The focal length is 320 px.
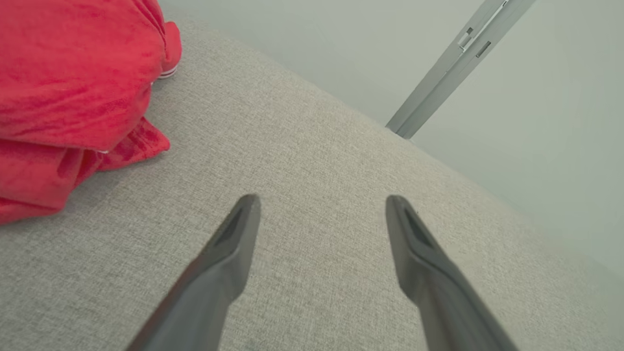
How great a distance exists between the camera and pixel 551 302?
1.044 ft

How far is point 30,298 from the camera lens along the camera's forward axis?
0.438 ft

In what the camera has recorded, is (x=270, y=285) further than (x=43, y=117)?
Yes

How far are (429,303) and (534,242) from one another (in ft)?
1.419

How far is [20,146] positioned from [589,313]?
0.522m

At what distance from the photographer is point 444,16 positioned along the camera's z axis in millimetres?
611

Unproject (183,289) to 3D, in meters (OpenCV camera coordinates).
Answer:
(-0.028, 0.025, 0.067)

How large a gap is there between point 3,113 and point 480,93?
2.498 ft

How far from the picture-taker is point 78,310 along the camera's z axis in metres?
0.138

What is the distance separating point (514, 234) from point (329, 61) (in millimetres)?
494

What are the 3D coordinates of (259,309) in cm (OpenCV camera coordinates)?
(-3.0, 7.6, 17.5)

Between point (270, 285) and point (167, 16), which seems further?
point (167, 16)

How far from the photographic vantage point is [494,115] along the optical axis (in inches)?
27.81

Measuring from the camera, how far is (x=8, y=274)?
0.135m

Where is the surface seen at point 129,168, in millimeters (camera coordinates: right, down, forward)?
(-114, -4, 196)

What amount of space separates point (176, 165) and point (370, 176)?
18.1 centimetres

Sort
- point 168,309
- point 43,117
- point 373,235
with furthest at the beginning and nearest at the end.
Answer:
1. point 373,235
2. point 43,117
3. point 168,309

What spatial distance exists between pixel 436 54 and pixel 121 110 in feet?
2.126

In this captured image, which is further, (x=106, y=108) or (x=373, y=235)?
(x=373, y=235)

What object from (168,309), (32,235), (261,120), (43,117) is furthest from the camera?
(261,120)

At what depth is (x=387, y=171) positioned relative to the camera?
33.8 cm

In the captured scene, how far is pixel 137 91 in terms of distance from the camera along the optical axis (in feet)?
0.511

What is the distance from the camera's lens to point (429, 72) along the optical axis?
0.676m
